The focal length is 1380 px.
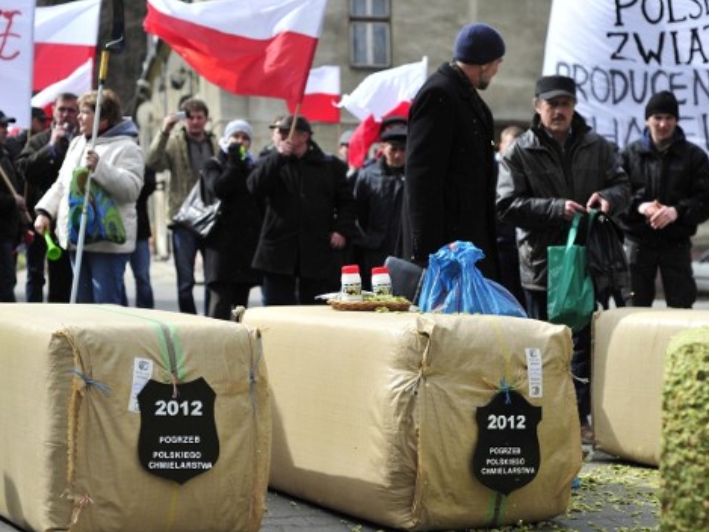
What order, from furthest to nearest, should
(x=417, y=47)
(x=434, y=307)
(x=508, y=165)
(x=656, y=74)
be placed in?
(x=417, y=47), (x=656, y=74), (x=508, y=165), (x=434, y=307)

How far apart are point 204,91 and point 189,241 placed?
25562mm

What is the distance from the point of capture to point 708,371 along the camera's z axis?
356 centimetres

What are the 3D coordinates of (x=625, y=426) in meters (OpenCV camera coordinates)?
(1.44, 0.85, 7.32)

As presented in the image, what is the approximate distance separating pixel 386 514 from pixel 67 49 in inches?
388

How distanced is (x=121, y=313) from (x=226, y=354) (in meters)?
0.51

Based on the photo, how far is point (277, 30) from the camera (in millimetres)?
10820

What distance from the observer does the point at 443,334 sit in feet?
18.0

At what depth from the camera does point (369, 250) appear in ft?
36.7

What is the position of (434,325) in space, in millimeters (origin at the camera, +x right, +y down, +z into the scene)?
(315, 235, 5439)

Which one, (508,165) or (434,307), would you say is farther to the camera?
(508,165)

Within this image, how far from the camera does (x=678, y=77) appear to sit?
11.3 metres

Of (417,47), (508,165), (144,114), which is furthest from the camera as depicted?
(144,114)

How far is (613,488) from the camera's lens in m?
6.64

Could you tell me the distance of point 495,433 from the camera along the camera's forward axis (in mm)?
5607

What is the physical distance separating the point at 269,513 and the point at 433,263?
1.38m

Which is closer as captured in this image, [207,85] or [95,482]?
[95,482]

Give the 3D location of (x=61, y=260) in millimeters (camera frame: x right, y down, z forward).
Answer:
(-2271, -41, 10783)

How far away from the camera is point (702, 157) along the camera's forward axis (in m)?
9.01

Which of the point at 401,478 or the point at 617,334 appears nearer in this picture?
the point at 401,478

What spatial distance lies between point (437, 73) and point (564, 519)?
7.72 feet

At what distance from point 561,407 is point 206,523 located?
5.19 feet

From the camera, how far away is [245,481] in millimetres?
5290
